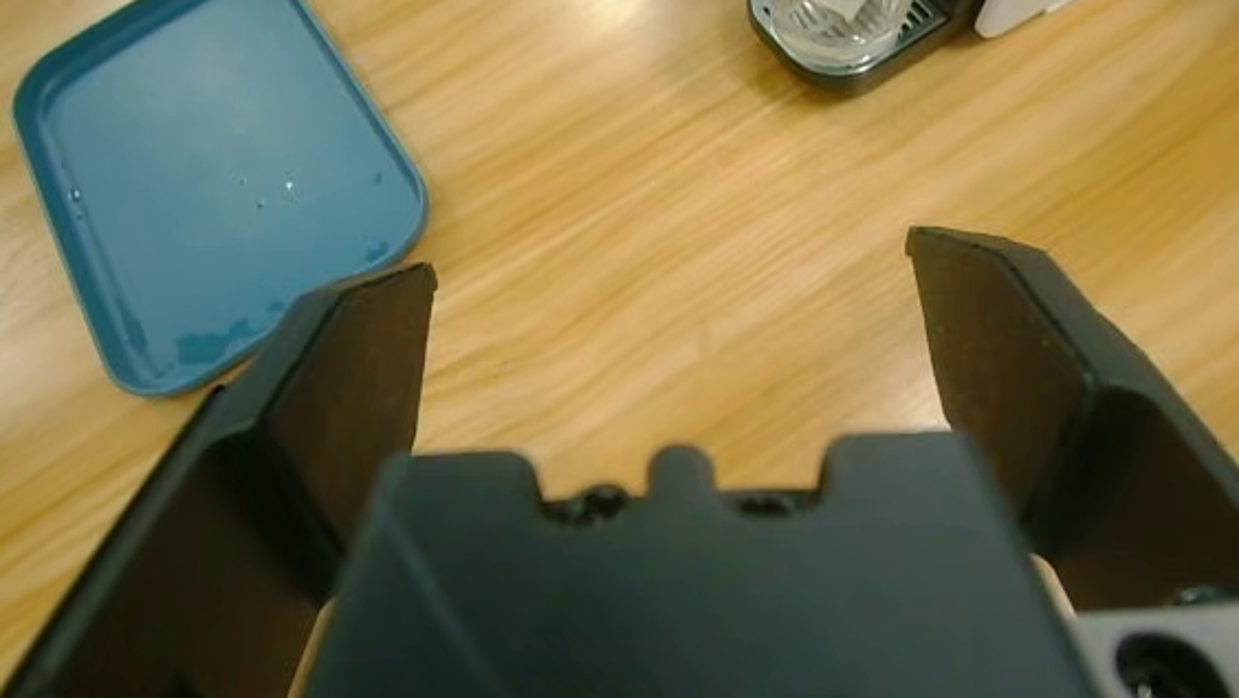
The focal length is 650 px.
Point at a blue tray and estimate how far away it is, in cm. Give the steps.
Pixel: (218, 170)
Opposite edges: (62, 258), (352, 74)
Size in pixels = √((352 − 62)² + (258 − 74)²) = 343 px
Physical size ≈ 17.2 cm
Depth = focal length × physical size ÷ size in pixels = 650 × 17.2 ÷ 343 = 32.6 cm
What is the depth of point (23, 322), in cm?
32.6
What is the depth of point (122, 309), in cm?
32.5
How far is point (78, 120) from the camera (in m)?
0.362
